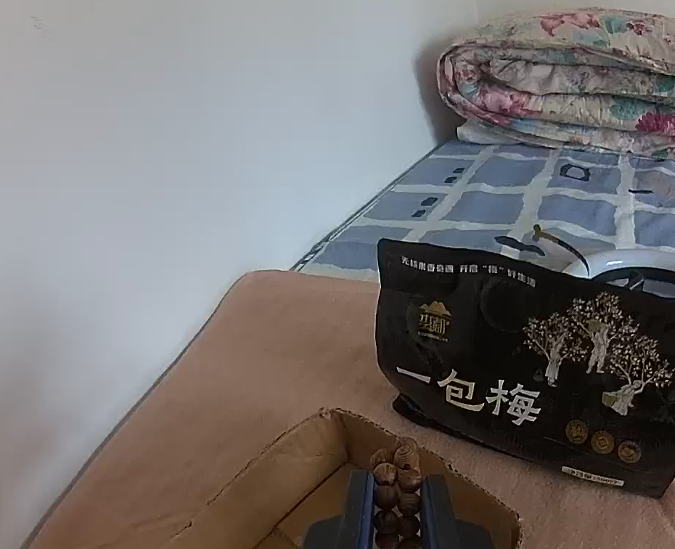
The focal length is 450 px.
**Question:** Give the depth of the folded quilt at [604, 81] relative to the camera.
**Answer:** 0.755 metres

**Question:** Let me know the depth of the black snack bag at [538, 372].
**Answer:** 0.262 metres

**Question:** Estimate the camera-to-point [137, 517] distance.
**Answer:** 0.331 metres

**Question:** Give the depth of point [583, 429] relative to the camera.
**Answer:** 0.243 metres

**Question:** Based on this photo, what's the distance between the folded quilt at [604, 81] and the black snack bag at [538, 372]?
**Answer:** 0.805 metres

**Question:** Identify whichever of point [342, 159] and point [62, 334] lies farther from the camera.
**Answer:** point [342, 159]

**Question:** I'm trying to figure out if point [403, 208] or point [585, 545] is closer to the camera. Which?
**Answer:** point [585, 545]

